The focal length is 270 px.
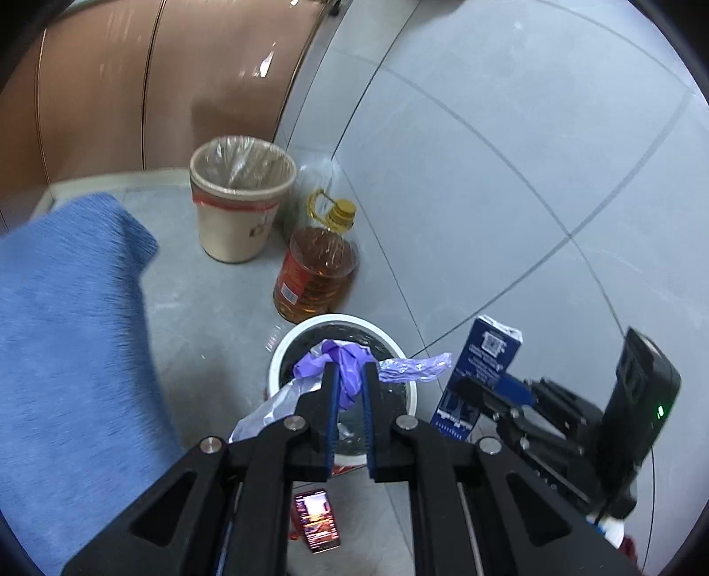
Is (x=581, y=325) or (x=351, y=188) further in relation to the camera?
(x=351, y=188)

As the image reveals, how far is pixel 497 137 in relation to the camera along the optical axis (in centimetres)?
29.2

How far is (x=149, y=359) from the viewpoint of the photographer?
0.177 meters

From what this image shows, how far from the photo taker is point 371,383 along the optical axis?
10.6 centimetres

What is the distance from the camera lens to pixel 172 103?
1.678 feet

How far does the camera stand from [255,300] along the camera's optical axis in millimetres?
706

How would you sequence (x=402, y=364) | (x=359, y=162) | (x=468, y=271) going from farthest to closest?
(x=359, y=162) > (x=468, y=271) > (x=402, y=364)

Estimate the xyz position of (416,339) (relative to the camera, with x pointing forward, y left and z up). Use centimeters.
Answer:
(47.4, -11.6, -7.2)

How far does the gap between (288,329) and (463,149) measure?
0.580 metres

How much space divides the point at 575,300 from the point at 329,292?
0.498 meters

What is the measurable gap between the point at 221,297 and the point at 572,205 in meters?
0.753

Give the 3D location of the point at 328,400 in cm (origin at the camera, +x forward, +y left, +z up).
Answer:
(9.4, 0.8, -3.7)

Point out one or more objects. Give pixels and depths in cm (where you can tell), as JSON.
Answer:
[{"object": "lined beige bin", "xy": [241, 199], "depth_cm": 52.0}, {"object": "blue-covered table", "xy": [66, 336]}, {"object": "white bin", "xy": [277, 354], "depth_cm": 38.1}, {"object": "crumpled purple wrapper", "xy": [343, 361], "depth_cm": 13.0}, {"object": "oil bottle", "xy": [317, 270], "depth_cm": 55.8}]

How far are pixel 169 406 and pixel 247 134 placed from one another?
0.816m

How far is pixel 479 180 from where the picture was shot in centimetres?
33.3

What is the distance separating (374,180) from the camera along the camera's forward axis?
556 mm

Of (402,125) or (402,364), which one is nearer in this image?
(402,364)

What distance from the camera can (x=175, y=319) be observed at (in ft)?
1.902
